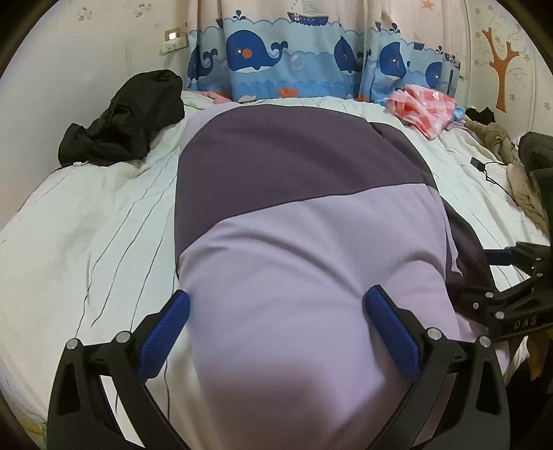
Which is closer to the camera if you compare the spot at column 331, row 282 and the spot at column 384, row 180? the spot at column 331, row 282
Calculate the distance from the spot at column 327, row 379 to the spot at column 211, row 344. 5.7 cm
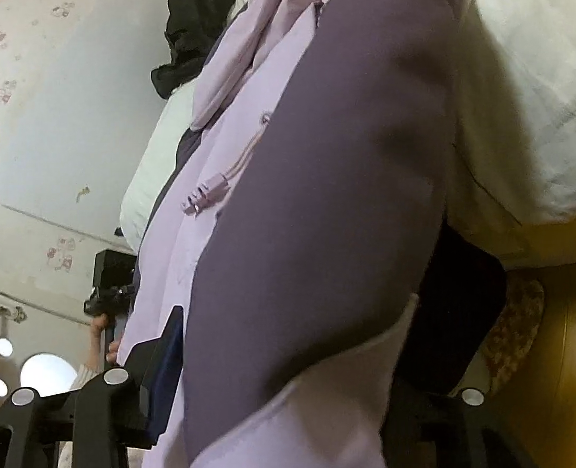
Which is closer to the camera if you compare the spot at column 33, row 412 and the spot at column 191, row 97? the spot at column 33, row 412
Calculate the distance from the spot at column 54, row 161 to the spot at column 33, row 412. 126.5 cm
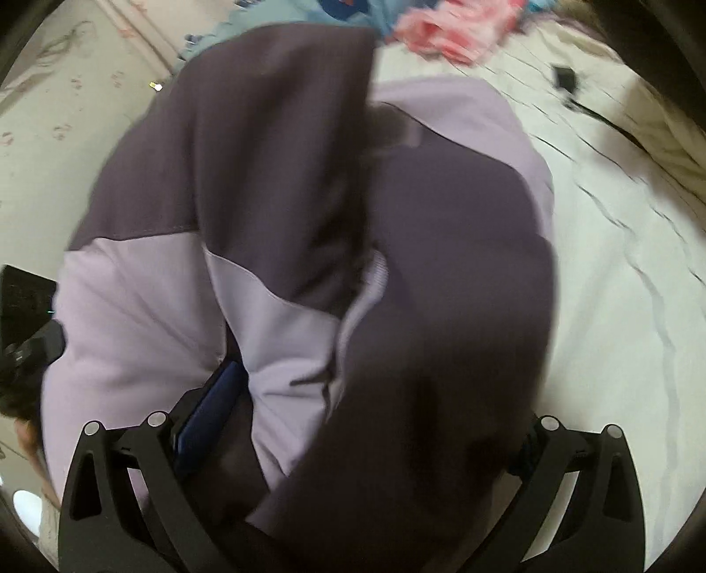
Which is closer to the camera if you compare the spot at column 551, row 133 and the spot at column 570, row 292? the spot at column 570, row 292
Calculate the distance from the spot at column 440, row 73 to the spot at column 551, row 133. 36.6 cm
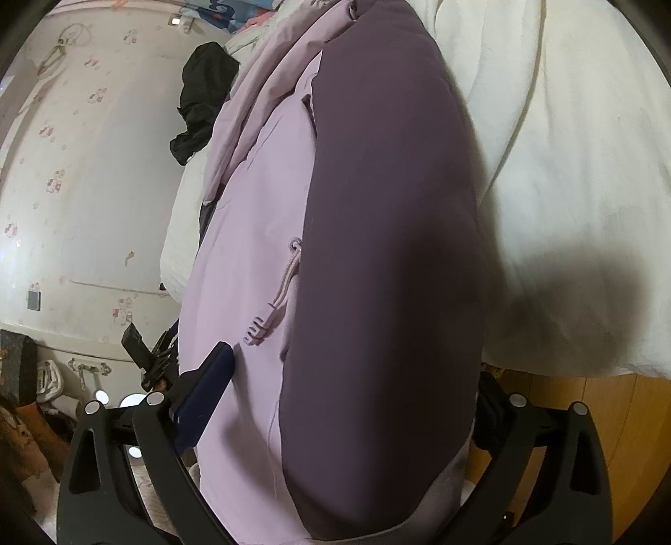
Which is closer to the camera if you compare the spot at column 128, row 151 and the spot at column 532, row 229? the spot at column 532, row 229
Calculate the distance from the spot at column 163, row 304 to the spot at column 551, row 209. 124.2 cm
